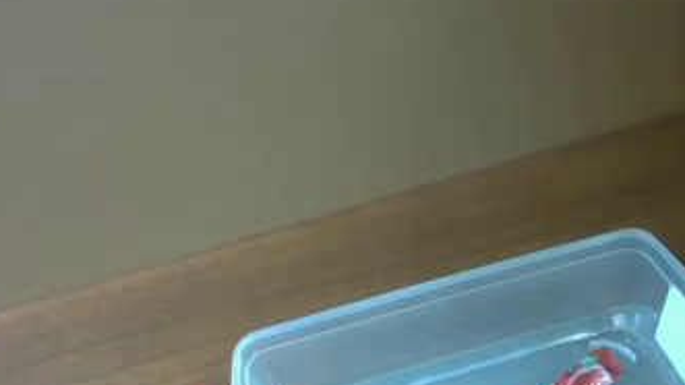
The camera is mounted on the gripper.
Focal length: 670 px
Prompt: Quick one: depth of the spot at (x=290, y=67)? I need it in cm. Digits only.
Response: 64.1

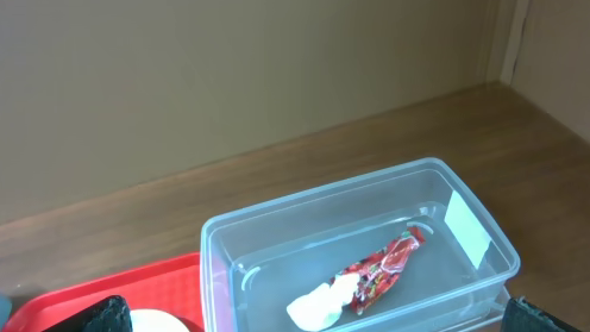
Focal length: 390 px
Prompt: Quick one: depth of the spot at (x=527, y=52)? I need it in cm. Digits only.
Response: 69.7

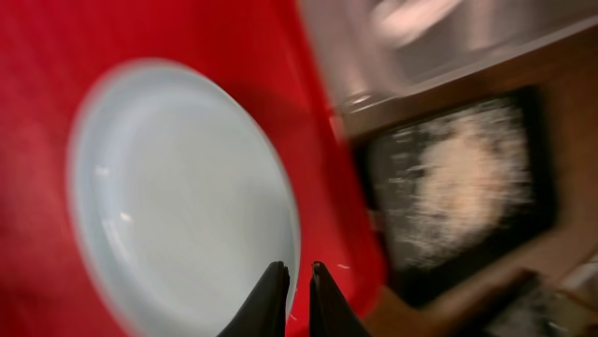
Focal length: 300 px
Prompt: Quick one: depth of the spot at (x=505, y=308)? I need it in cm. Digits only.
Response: 38.6

